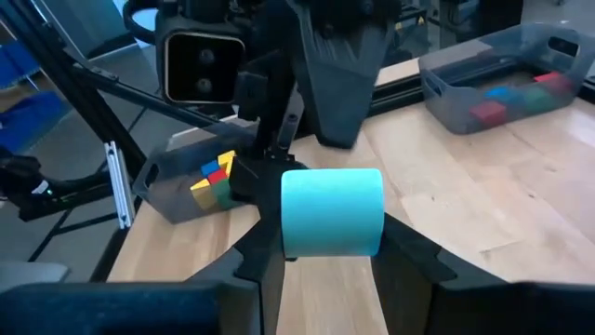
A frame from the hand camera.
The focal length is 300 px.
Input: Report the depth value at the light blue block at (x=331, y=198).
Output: The camera is 0.086 m from the light blue block at (x=331, y=198).
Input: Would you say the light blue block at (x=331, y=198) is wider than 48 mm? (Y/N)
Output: N
